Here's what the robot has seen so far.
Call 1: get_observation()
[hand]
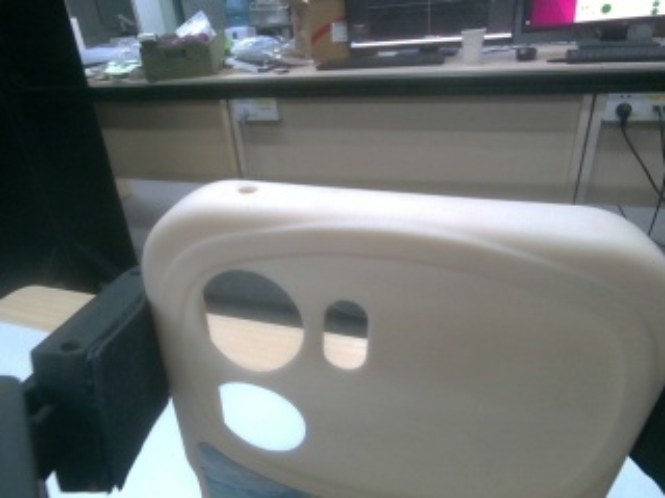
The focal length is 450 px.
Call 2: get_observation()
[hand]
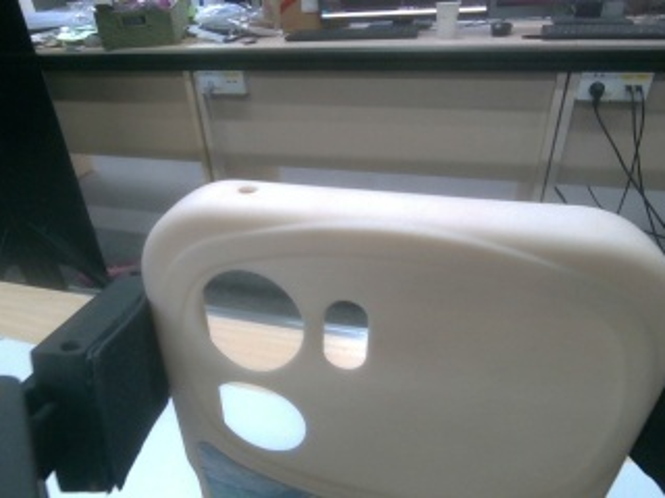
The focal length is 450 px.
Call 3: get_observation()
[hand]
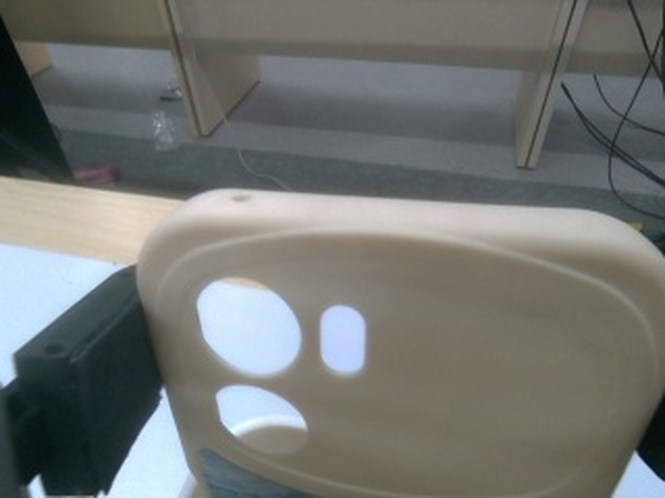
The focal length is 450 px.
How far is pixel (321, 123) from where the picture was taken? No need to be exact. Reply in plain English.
Around 1.8 m.
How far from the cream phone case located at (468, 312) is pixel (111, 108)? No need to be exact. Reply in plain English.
Close to 2.2 m.
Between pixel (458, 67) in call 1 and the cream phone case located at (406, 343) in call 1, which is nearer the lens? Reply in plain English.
The cream phone case located at (406, 343) in call 1.
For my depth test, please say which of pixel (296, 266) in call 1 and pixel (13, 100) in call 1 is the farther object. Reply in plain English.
Probably pixel (13, 100) in call 1.
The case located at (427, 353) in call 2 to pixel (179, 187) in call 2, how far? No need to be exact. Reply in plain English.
Best guess: 2.4 m.
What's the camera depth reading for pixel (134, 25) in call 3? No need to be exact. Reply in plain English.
1.5 m.
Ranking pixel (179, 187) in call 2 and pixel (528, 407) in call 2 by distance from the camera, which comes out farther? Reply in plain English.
I'd go with pixel (179, 187) in call 2.
